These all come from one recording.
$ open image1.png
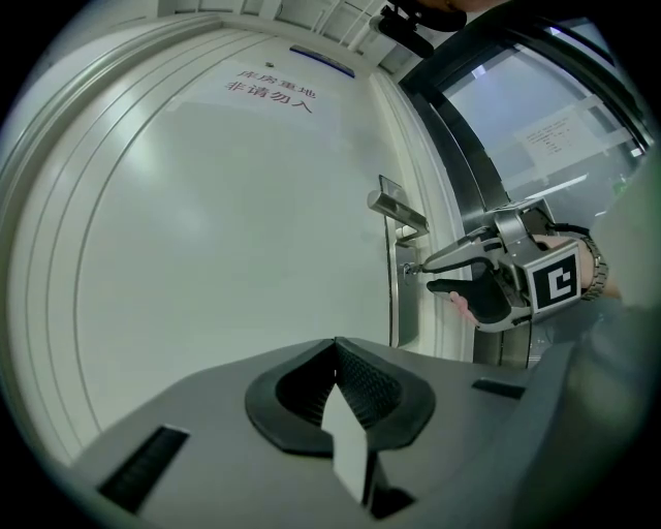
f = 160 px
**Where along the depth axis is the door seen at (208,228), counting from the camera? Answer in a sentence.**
That's 13.8 centimetres.

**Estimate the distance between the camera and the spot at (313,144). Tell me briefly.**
Close to 22.6 centimetres.

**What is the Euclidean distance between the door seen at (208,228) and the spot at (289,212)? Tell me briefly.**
Looks like 9.6 centimetres.

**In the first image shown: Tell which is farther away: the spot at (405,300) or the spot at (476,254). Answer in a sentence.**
The farther one is the spot at (405,300).

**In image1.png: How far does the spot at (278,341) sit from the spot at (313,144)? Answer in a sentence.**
That's roughly 29.8 centimetres.

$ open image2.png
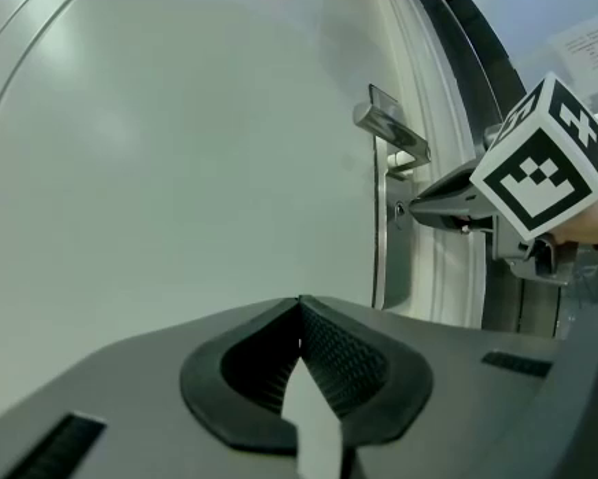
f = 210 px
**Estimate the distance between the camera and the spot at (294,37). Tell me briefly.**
Maybe 19.2 centimetres.

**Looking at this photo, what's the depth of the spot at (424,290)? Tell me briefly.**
Around 27.5 centimetres.

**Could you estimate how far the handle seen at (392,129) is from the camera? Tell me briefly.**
Roughly 17.3 centimetres from the viewpoint.

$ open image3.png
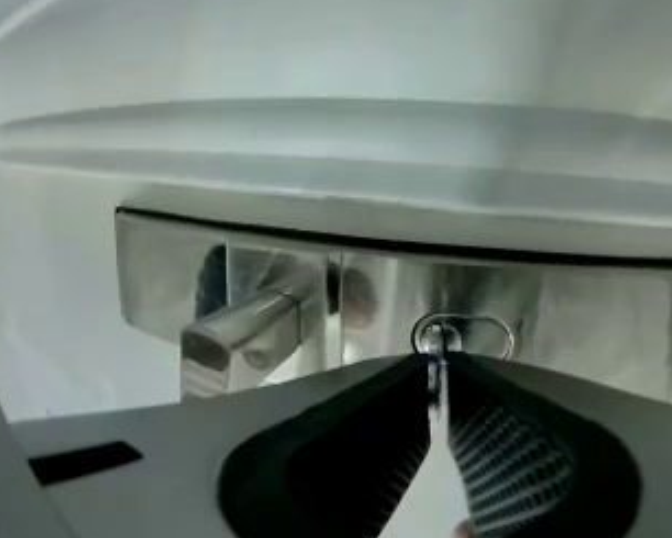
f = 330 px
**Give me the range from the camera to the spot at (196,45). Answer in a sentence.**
That's 10.8 centimetres.

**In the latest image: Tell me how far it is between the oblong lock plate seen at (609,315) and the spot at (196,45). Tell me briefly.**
Around 18.9 centimetres.

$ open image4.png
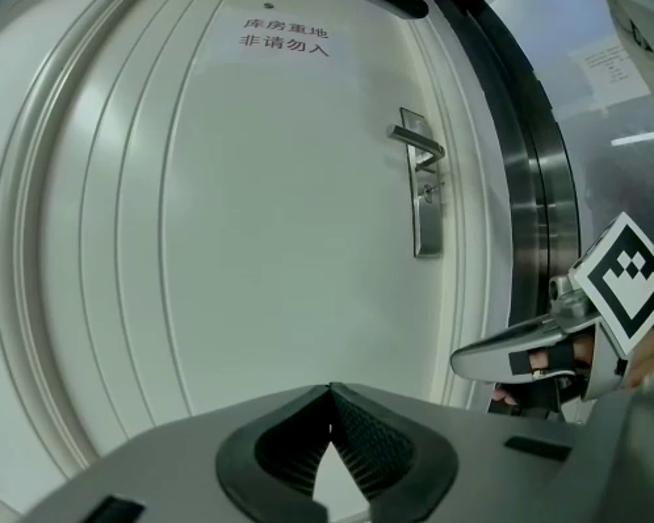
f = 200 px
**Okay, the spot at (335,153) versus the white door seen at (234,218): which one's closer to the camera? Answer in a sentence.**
The white door seen at (234,218) is in front.

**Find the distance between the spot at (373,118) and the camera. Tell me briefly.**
35.8 centimetres, roughly.

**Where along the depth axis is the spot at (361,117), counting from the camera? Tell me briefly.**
35.0 centimetres or so.

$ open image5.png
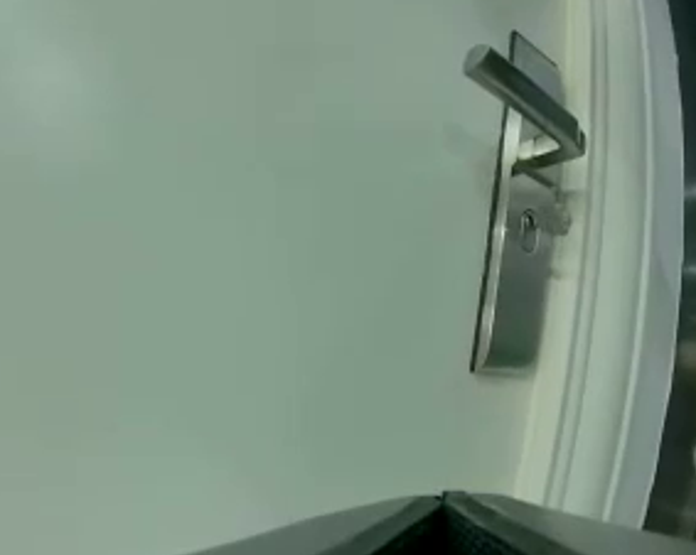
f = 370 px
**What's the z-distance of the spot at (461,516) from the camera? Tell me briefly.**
About 8.4 centimetres.

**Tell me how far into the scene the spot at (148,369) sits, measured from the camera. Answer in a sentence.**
I'd estimate 19.3 centimetres.

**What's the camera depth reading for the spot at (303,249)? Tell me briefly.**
About 23.2 centimetres from the camera.

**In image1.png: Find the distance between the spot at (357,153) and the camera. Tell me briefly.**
Close to 27.5 centimetres.

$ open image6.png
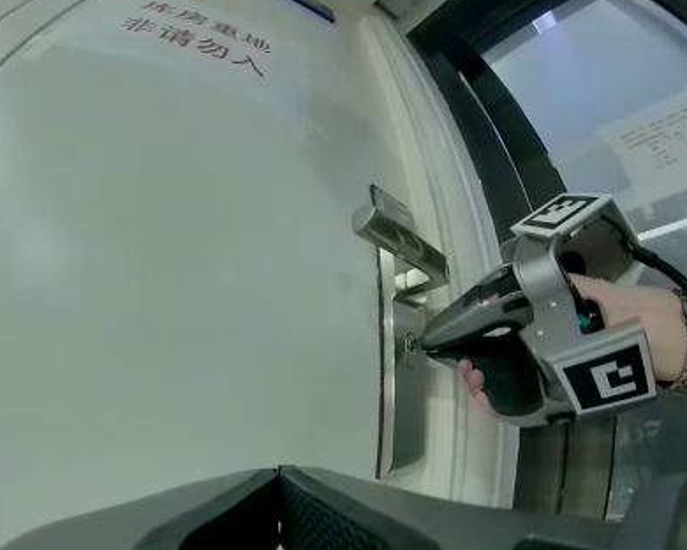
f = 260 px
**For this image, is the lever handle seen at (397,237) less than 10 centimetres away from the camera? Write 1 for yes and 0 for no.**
0

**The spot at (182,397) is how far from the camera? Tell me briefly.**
12.8 centimetres, roughly.

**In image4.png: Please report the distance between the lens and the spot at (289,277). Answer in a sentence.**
The spot at (289,277) sits about 29.9 centimetres away.

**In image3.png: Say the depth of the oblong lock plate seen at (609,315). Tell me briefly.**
10.0 centimetres from the camera.

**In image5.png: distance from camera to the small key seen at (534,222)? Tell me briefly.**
Looks like 29.8 centimetres.

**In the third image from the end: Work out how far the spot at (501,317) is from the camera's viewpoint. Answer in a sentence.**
I'd estimate 43.5 centimetres.

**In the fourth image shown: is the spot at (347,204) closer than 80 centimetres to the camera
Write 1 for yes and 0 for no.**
1

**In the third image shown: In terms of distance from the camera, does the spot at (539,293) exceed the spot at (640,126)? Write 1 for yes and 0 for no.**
1

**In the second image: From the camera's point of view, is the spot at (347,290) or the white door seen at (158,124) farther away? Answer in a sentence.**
That's the spot at (347,290).

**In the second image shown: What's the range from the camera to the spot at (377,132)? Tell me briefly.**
Close to 17.3 centimetres.

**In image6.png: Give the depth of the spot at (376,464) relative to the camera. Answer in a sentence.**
Its depth is about 21.2 centimetres.

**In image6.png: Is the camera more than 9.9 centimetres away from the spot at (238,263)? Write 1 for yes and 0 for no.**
1

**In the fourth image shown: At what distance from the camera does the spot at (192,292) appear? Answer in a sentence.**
I'd estimate 25.4 centimetres.

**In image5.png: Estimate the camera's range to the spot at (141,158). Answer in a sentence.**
Its depth is about 19.7 centimetres.

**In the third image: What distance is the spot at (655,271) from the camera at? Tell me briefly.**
8.9 centimetres, roughly.

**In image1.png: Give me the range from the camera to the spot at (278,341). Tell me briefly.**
About 15.3 centimetres from the camera.

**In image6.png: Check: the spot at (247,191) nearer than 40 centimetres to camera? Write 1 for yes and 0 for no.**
1

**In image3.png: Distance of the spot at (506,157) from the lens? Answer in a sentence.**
The depth is 8.3 centimetres.

